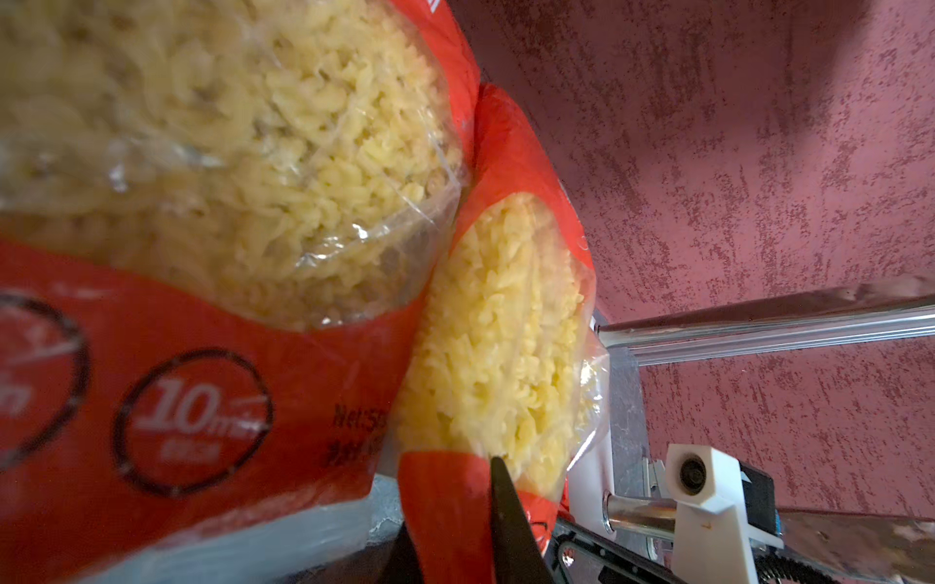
Measured at the fingertips, my distance to the red short-pasta bag at pixel <238, 149> is 9.5 centimeters.
